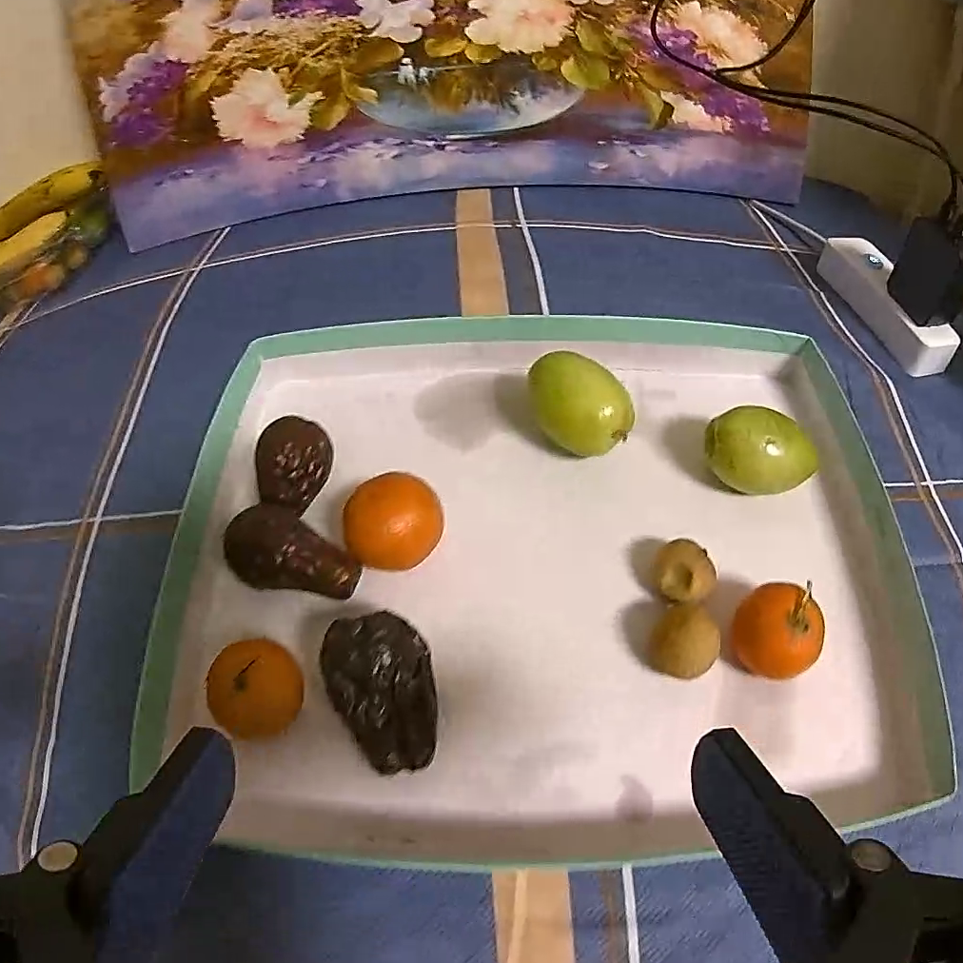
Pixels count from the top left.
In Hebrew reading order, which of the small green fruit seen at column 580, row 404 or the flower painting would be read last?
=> the flower painting
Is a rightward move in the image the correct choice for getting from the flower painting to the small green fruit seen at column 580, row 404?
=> yes
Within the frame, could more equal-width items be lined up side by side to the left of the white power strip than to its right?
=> yes
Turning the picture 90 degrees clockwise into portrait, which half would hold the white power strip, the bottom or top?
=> bottom
